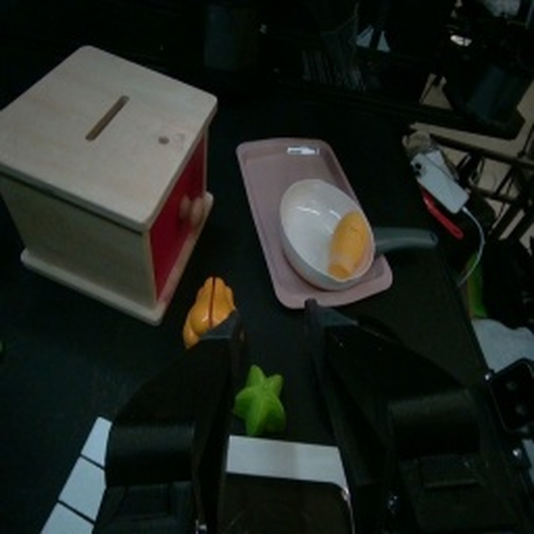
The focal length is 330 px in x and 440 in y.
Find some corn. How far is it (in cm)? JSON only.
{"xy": [353, 249], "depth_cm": 34.4}
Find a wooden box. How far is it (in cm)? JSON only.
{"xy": [115, 167], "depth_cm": 23.4}
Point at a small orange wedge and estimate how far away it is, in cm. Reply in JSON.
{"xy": [207, 313], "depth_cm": 27.1}
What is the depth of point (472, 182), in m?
0.95
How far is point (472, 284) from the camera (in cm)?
128.1
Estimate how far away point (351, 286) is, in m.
0.36
